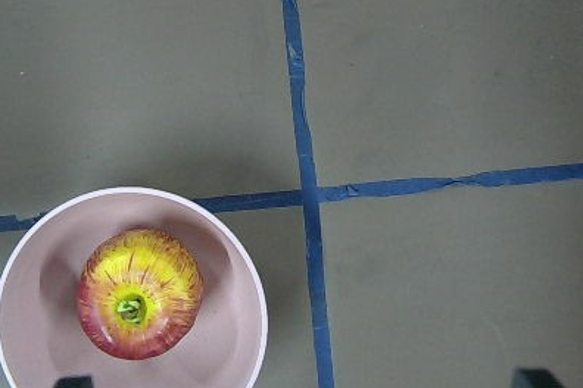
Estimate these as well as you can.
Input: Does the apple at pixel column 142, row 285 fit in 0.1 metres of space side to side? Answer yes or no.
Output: yes
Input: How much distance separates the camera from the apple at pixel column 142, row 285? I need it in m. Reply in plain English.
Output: The apple at pixel column 142, row 285 has a depth from the camera of 0.373 metres.
